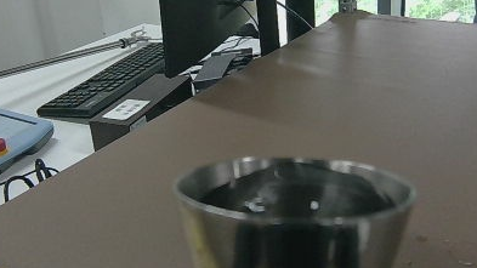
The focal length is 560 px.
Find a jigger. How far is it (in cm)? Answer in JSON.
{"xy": [293, 238], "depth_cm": 9.1}
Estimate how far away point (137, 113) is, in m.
0.97
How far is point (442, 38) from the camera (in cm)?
111.3
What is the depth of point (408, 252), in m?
0.53
